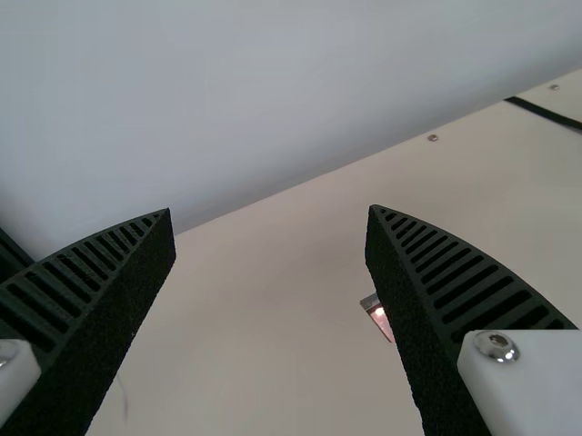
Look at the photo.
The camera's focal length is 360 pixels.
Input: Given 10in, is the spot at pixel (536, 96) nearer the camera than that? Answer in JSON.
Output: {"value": false}
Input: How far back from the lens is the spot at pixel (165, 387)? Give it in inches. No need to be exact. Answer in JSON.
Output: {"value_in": 13}
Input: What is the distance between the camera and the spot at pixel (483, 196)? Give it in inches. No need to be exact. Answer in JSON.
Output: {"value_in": 17}
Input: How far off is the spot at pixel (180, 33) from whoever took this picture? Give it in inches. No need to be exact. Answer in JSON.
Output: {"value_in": 15}
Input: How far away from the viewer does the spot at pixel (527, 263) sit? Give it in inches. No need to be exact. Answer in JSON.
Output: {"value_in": 14}
